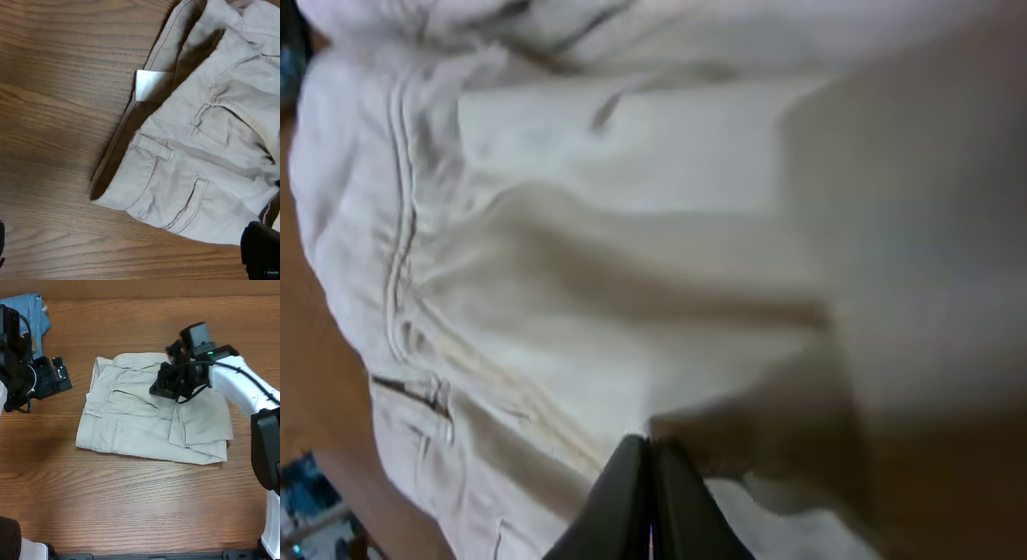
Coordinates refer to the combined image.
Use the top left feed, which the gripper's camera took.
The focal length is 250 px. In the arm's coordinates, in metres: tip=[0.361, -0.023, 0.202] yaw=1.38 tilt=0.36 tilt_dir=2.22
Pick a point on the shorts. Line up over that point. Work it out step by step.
Shorts: pixel (216, 140)
Going straight down, the gripper lands at: (79, 135)
Offset right in the picture ≈ 0.151 m
Offset up in the picture ≈ -0.001 m
Picture right, in the arm's axes = (cos(yaw), sin(yaw)) = (cos(1.38), sin(1.38)) = (0.190, 0.982)
Picture up, in the arm's axes = (-sin(yaw), cos(yaw)) = (-0.982, 0.190)
Move = offset right × picture right + offset up × picture up = 0.151 × (0.190, 0.982) + (-0.001) × (-0.982, 0.190) = (0.030, 0.148) m
Target = tip + move = (0.361, -0.023) + (0.030, 0.148) = (0.391, 0.125) m
Length of the move = √(0.030² + 0.148²) = 0.151 m
Lined up to begin with (within 0.02 m)? 0.151 ≥ 0.02, so no
